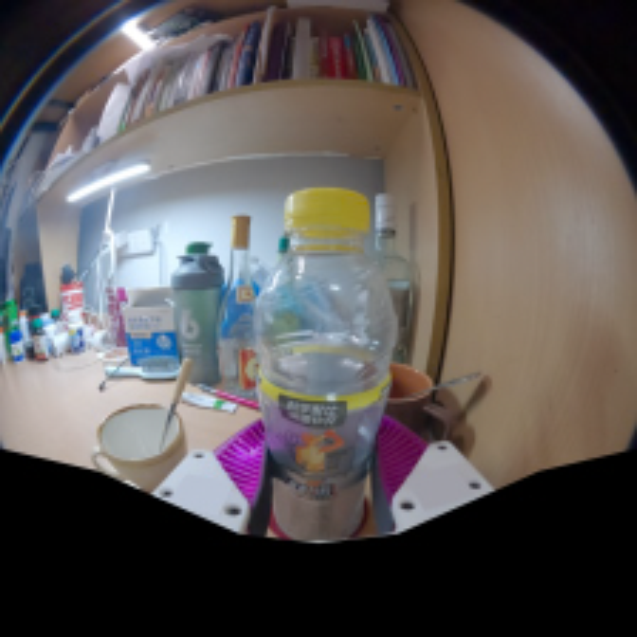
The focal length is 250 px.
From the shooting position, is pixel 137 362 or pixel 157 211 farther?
pixel 157 211

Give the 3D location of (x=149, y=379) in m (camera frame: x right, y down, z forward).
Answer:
(-0.325, 0.119, 0.380)

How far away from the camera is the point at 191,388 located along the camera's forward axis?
1.255 feet

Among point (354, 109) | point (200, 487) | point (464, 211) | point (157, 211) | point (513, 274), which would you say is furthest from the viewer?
point (157, 211)

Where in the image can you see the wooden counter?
[58, 413]

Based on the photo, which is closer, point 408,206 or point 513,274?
point 513,274

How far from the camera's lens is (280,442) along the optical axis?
9.3cm

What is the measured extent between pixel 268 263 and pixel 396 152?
414 mm

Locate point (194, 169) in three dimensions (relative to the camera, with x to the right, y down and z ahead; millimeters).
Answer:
(-378, -447, 579)

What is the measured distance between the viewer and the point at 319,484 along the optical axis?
94 millimetres

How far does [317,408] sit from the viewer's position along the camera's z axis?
0.082m

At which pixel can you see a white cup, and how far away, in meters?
[135,442], 0.173 meters

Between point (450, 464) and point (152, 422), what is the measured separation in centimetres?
26.1

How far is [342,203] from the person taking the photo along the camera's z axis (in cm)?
8.3

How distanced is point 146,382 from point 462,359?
19.92 inches

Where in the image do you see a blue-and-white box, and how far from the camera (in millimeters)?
(152, 334), 430 millimeters

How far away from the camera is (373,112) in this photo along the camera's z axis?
28.1 cm

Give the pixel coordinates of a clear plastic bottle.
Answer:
[325,342]

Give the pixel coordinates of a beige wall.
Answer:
(541, 257)

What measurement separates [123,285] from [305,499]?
88.0 cm

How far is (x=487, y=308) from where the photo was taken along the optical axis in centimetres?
19.9

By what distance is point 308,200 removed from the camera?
0.083 metres

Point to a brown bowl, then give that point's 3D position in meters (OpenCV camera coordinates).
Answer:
(416, 385), at (0.118, 0.083, 0.280)
